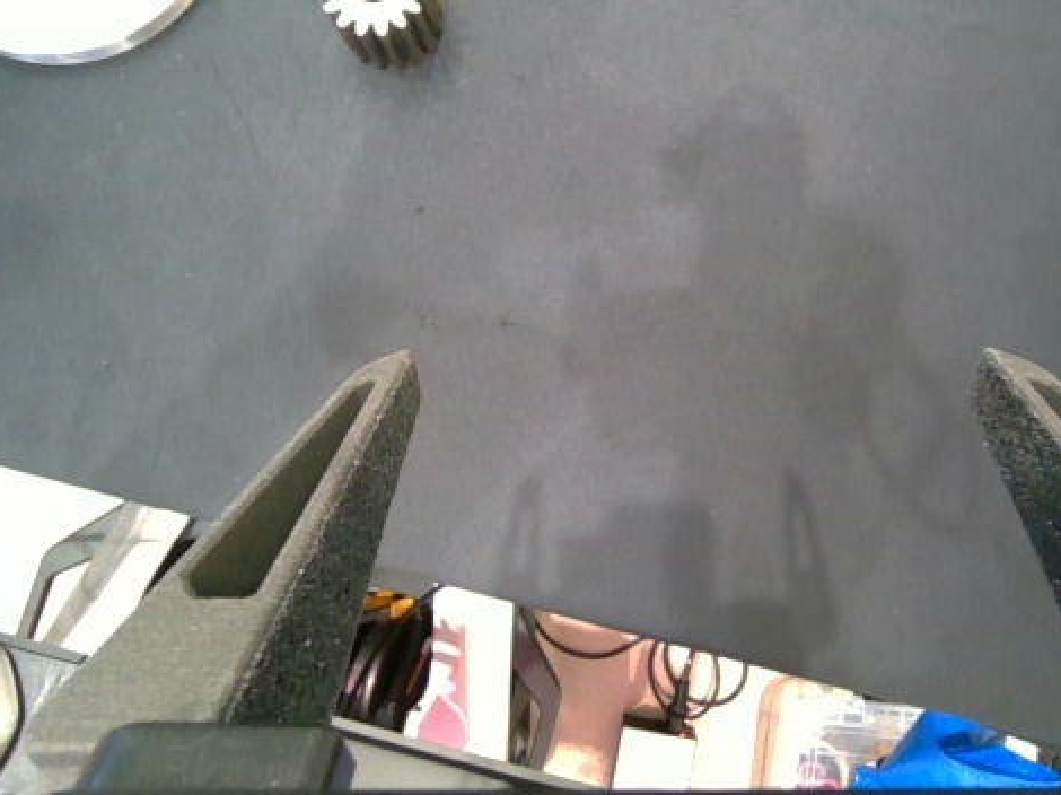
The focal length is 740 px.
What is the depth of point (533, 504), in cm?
28.5
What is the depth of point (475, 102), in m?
0.301
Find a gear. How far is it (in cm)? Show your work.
Pixel: (389, 41)
Edges: (342, 35), (441, 35)
Apparent size = 441 − 342 = 99 px
True size ≈ 3.8 cm
Depth = focal length × true size ÷ apparent size = 740 × 3.8 ÷ 99 = 28.4 cm
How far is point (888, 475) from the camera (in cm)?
28.5
